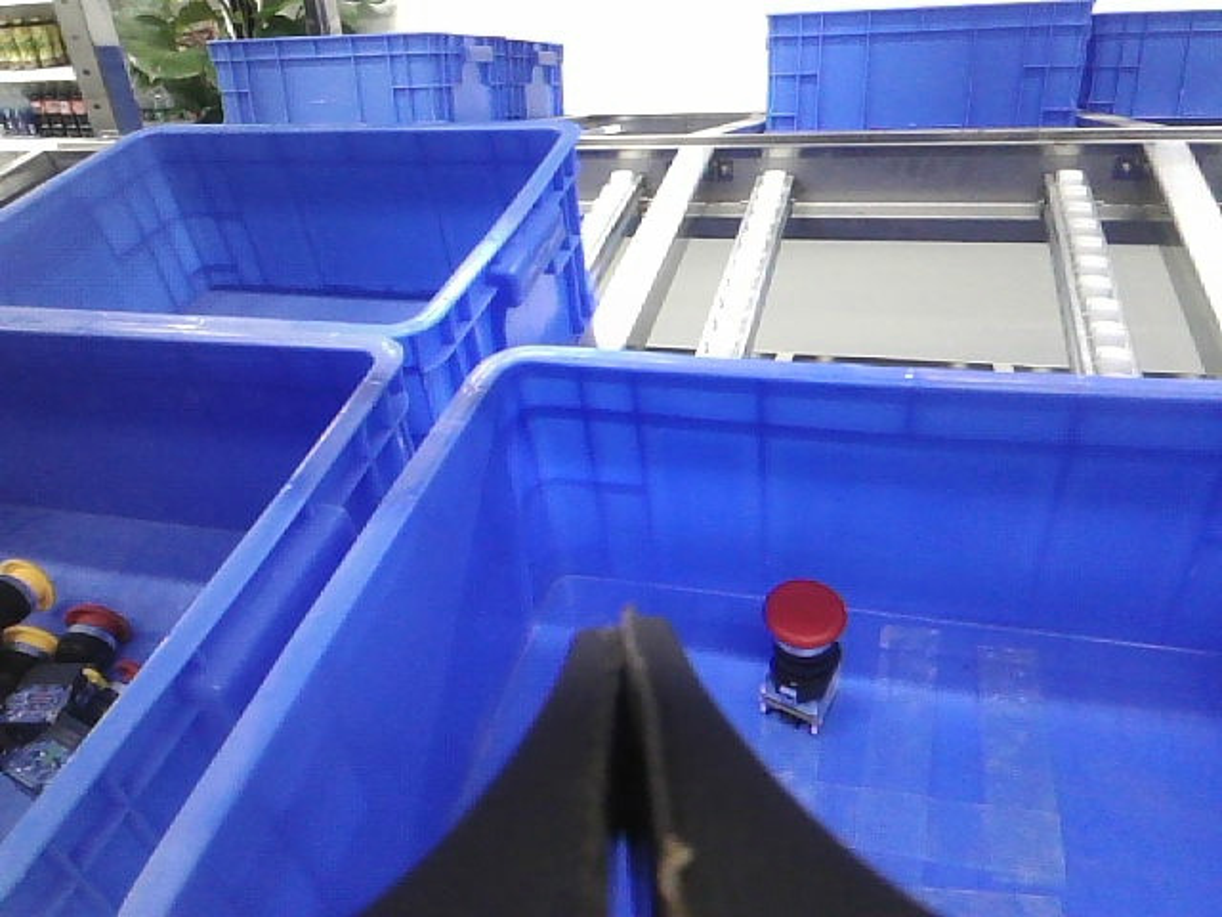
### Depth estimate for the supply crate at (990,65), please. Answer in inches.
The camera is 51.5 in from the supply crate at (990,65).

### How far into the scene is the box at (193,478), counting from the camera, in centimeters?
Its depth is about 61.8 cm.

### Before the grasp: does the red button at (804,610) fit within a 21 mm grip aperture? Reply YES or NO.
NO.

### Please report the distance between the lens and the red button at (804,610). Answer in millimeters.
Approximately 444 mm.

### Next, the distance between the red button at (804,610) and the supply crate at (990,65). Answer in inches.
roughly 44.7 in

